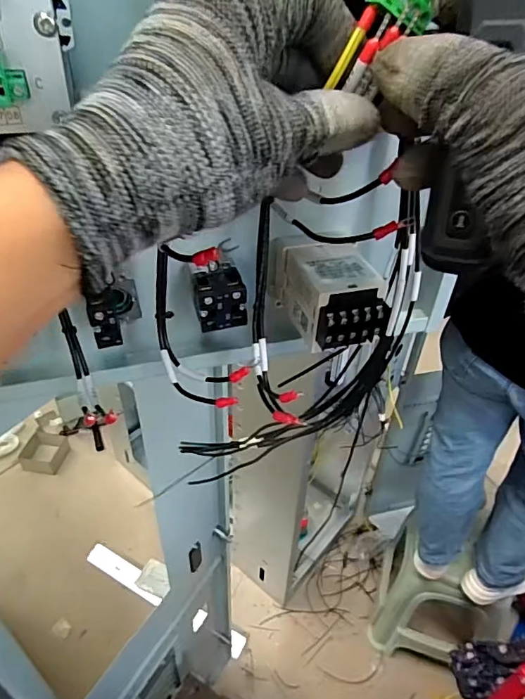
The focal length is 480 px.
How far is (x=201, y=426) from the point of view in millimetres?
876

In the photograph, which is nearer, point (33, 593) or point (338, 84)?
point (338, 84)

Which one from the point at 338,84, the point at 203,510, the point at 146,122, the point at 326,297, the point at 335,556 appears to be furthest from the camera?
the point at 335,556

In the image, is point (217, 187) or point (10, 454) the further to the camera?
point (10, 454)

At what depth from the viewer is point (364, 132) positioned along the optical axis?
0.189 metres

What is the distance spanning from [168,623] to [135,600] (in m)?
0.753

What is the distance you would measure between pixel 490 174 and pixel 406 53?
5.6cm

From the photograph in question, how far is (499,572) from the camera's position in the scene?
119.8 cm

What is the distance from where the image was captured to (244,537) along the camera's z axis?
164.4cm

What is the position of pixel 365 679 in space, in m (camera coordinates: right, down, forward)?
(0.321, 1.028, 1.504)

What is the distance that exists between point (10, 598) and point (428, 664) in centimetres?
134.9

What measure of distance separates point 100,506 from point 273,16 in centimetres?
204.5

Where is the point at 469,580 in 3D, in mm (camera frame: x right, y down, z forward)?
(556, 620, 1295)

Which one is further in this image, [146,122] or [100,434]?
[100,434]

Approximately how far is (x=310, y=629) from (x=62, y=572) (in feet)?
2.888

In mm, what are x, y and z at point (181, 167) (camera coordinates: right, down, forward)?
(-24, -53, 142)

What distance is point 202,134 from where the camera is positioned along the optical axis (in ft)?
0.468

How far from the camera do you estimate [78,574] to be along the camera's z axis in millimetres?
1698

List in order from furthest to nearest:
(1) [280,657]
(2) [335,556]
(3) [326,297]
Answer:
(2) [335,556] → (1) [280,657] → (3) [326,297]

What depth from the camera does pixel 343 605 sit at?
1.679 m

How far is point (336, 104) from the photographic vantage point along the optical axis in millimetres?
178

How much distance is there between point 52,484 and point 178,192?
83.50 inches

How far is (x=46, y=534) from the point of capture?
5.861ft
